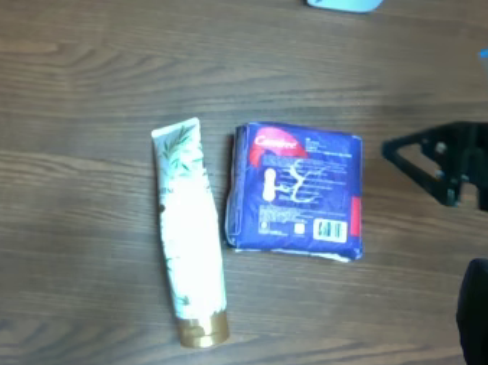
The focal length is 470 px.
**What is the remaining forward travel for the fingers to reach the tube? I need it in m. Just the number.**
0.282

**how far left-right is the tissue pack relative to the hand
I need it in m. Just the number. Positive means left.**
-0.085

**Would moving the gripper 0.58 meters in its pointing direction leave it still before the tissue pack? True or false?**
False

